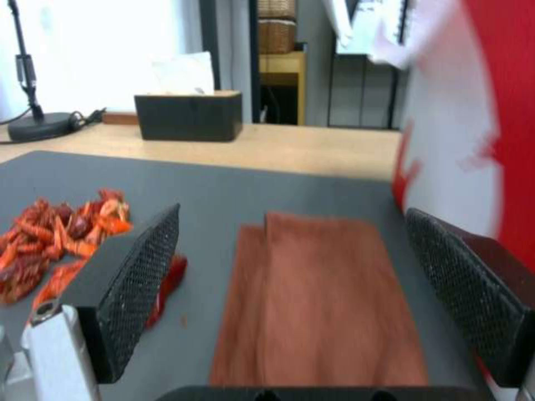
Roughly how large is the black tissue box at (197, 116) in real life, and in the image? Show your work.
True size ≈ 23.6 cm
Edges: (137, 116), (241, 116)
Size in the image = 241 - 137 = 104 px
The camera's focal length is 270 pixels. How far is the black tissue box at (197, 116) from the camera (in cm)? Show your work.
Distance from the camera = focal length * true size / size in the image = 270 * 23.6 / 104 = 61.3 cm
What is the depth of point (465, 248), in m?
0.089
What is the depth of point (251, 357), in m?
0.188
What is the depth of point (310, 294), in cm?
23.0
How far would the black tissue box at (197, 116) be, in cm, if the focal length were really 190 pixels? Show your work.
Distance from the camera = focal length * true size / size in the image = 190 * 23.6 / 104 = 43.1 cm
